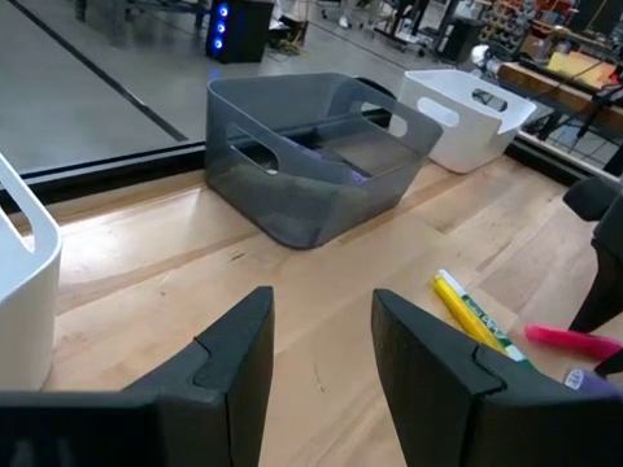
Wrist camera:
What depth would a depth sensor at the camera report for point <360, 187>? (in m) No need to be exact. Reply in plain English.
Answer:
Point <360, 187> appears at a camera distance of 0.33 m.
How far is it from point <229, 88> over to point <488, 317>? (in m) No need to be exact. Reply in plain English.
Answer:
The direct distance between point <229, 88> and point <488, 317> works out to 0.27 m.
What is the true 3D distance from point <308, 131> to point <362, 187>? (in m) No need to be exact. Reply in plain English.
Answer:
The Euclidean distance from point <308, 131> to point <362, 187> measures 0.16 m.
